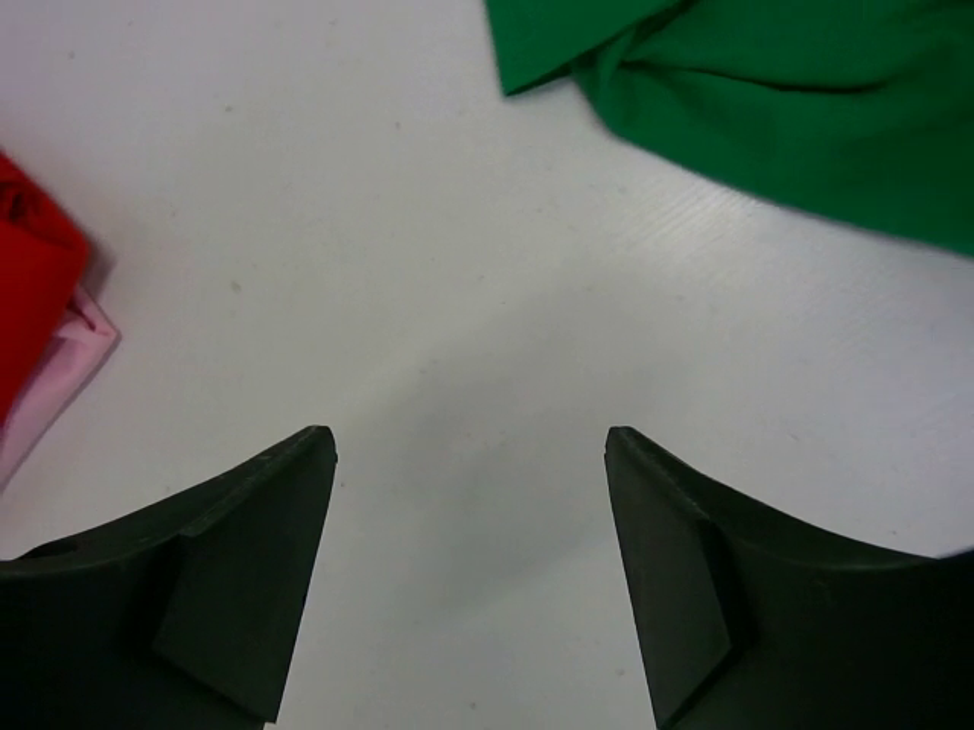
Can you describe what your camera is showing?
Two dark gripper fingers reach over a pale, speckled surface, with green fabric at the upper right and red and pink fabric at the left edge.
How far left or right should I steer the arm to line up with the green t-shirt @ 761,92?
12.6 cm to the right.
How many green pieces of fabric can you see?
One
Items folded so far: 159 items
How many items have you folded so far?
I have folded 159 items so far.
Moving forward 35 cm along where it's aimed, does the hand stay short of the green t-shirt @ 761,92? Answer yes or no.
No.
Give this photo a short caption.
Gripper above a table with coloured fabrics
